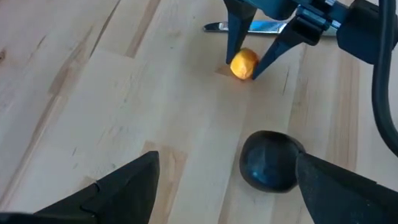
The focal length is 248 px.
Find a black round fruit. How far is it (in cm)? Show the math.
Location: (269, 160)
Endpoints: (262, 190), (278, 132)
Apparent size = √((278 - 262)² + (190 - 132)²) = 60 px
True size ≈ 5.0 cm
Depth = focal length × true size / apparent size = 248 × 5.0 / 60 = 20.7 cm
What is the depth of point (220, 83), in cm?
26.6
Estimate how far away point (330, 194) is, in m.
0.08
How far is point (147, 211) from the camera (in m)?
0.09
